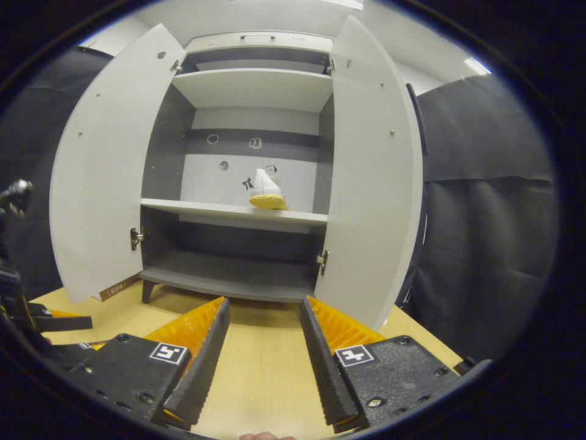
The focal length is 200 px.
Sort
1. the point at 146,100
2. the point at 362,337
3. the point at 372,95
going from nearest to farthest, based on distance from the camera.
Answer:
the point at 362,337, the point at 372,95, the point at 146,100

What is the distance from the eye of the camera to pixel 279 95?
1.772 ft

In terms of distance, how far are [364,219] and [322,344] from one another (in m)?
0.209

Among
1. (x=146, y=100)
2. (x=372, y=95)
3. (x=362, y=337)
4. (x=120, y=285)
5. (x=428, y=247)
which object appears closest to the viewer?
(x=362, y=337)

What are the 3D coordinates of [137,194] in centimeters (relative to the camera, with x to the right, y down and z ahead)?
(-36.2, -7.4, 34.8)

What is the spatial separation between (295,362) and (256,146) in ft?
2.412

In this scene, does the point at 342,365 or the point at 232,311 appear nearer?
the point at 342,365

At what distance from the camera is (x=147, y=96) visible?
0.278 metres

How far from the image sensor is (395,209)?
19.2 centimetres

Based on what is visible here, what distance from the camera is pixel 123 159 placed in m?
0.276

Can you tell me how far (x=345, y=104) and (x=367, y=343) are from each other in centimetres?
42.5

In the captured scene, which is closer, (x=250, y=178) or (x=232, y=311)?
(x=232, y=311)

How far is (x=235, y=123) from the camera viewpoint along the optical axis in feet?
2.061

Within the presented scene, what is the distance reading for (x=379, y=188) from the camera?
8.95 inches

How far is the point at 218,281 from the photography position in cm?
41.3

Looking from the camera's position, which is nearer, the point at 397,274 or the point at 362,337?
the point at 362,337

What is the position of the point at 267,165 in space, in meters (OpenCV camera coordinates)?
(-0.085, -0.216, 0.661)

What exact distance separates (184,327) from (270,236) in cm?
56.0

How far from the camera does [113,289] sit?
1.152 ft

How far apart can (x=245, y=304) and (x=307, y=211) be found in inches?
16.01

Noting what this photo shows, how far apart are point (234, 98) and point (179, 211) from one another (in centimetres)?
49.1

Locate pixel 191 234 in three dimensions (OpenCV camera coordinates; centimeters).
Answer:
(-35.2, 5.9, 61.3)

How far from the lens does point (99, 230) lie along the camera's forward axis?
229 millimetres
